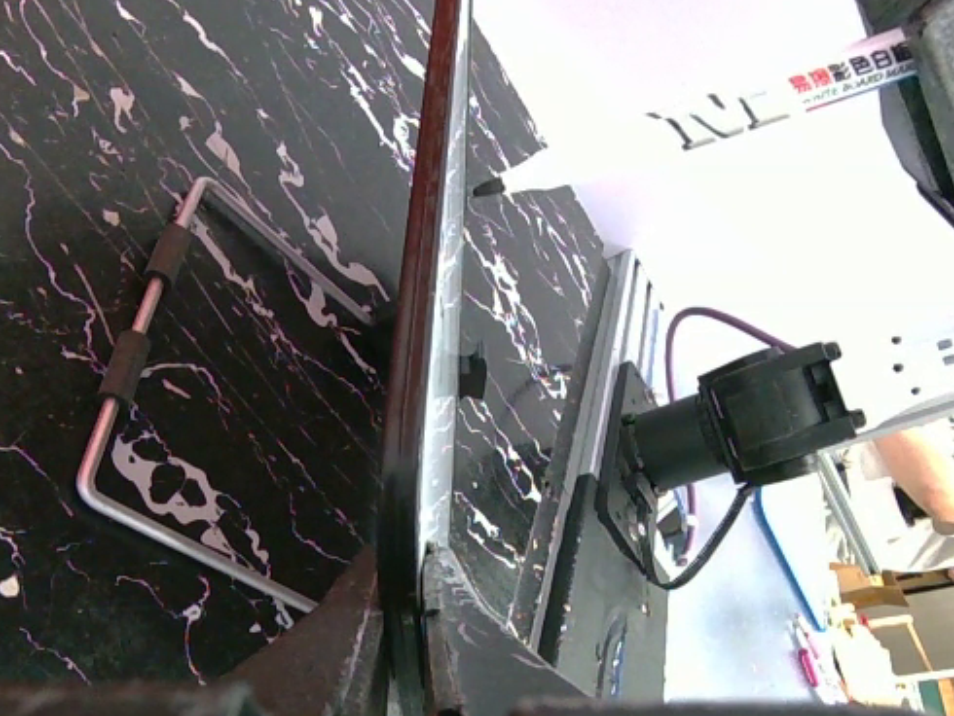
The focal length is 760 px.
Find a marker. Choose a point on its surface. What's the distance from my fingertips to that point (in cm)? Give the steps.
Where the fingertips would meet: at (401, 566), depth ≈ 14.9 cm
Marker: at (873, 63), depth ≈ 15.5 cm
Forward = object depth - fingertip depth = 15.5 - 14.9 = 0.6 cm
Right of the fingertips ≈ 9.7 cm
Down from the fingertips ≈ -10.3 cm
Straight-line distance = √(forward² + right² + down²) = √(0.6² + 9.7² + (-10.3)²) = 14.2 cm
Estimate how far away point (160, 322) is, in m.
0.267
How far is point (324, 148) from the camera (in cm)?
38.9
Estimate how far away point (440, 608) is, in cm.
11.2
